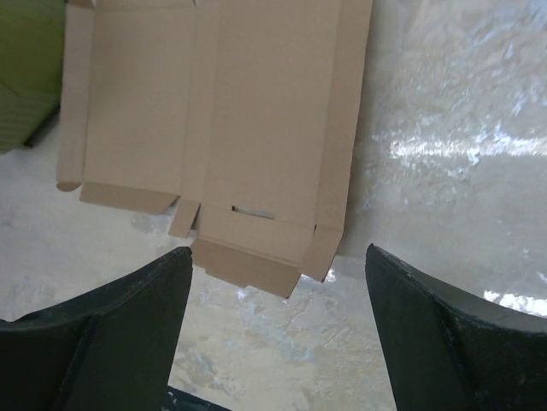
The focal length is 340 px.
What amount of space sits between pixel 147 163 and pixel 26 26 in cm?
17.7

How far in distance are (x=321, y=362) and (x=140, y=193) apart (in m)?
0.255

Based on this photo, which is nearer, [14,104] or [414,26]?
[414,26]

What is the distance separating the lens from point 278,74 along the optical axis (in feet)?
0.968

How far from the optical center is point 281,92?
0.965ft

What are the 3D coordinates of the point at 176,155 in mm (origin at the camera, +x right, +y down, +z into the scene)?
(-109, -58, 354)

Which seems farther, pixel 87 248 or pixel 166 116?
pixel 87 248

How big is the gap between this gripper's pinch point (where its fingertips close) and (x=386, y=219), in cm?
13.8

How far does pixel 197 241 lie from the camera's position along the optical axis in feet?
1.103

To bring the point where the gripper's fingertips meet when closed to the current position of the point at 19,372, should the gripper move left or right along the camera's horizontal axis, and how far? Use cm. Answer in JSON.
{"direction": "left", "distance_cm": 4.1}

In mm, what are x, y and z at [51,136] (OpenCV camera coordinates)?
(-315, -102, 458)

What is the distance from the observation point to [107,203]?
364mm

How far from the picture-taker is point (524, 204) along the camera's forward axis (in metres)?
0.218

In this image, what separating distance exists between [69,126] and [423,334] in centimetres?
42.4

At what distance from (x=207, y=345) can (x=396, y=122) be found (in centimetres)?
28.1

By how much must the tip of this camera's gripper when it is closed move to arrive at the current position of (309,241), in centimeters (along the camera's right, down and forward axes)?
(2.5, 0.7, 11.9)

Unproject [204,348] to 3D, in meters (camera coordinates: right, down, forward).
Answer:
(-0.080, 0.144, 0.352)

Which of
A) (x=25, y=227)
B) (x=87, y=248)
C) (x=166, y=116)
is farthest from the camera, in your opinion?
(x=25, y=227)

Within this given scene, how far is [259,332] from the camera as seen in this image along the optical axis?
1.047ft

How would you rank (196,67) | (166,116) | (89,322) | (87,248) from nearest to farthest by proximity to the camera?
(89,322) < (196,67) < (166,116) < (87,248)

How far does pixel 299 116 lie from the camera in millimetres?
288

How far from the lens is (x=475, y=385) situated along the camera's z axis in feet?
0.214

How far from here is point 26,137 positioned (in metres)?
0.449

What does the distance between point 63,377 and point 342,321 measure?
0.245 metres

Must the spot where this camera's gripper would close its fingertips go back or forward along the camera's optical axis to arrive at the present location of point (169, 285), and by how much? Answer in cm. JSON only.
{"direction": "back", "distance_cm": 3.4}

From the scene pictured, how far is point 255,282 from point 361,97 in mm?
170
